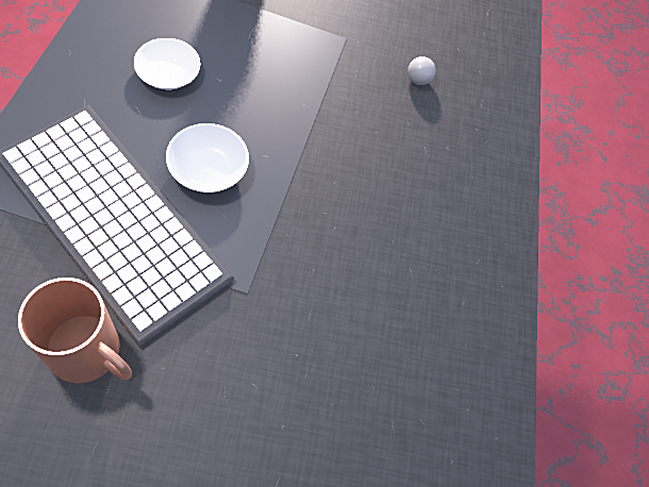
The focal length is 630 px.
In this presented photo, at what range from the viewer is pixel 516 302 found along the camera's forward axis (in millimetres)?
795

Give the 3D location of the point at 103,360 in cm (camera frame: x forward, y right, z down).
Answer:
(65.0, -22.7, 12.1)

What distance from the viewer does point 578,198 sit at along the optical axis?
68.01 inches

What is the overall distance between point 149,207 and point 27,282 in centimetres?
15.8

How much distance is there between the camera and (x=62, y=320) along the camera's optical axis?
68.5 centimetres

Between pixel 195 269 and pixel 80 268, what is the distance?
0.418ft

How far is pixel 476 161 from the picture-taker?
0.882 meters

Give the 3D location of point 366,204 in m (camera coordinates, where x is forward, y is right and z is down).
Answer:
(0.824, 0.055, -0.051)

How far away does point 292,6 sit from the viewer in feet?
3.136

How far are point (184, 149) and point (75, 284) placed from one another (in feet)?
0.835

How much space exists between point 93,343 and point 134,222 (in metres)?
0.190

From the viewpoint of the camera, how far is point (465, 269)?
80.4 cm

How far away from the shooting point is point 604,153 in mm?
1812

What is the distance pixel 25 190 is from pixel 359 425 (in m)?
0.471

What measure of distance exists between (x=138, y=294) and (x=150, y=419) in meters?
0.138

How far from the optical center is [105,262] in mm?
719

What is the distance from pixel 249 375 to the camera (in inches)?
27.68

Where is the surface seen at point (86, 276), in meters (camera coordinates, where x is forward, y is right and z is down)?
(0.709, -0.267, 0.038)
